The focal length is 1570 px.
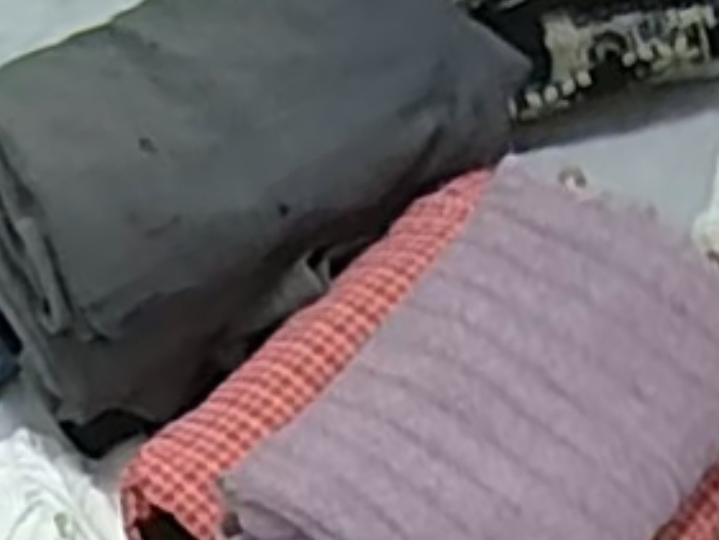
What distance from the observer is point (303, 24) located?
83.6 cm

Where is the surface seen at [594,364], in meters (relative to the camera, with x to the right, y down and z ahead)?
(0.104, 0.042, 0.707)

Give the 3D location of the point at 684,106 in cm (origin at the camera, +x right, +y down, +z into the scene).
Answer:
(19.3, -9.8, 95.3)

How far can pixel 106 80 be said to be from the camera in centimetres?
80.3

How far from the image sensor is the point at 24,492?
2.535 ft

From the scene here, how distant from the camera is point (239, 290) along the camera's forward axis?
809 mm

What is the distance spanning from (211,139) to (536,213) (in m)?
0.17

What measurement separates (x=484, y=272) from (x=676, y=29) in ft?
0.89

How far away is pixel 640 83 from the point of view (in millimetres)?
939

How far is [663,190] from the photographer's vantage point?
935mm

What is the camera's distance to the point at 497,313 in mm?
717

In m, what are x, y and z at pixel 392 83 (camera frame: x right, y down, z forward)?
(0.017, -0.097, 0.816)

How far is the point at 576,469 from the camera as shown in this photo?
0.68 metres

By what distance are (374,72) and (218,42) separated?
85 millimetres

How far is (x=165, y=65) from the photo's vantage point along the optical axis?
817 millimetres

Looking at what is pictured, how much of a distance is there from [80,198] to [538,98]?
30.8 cm

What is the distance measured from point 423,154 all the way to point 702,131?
0.721 feet

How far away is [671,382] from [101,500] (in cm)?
28.8
